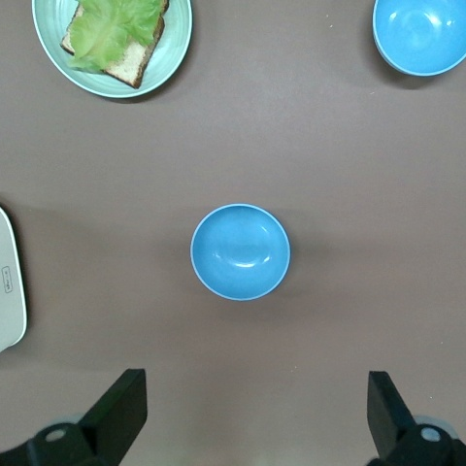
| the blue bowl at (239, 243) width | 13.7 cm |
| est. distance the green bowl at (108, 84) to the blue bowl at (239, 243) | 27.6 cm |
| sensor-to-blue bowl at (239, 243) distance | 54.7 cm |
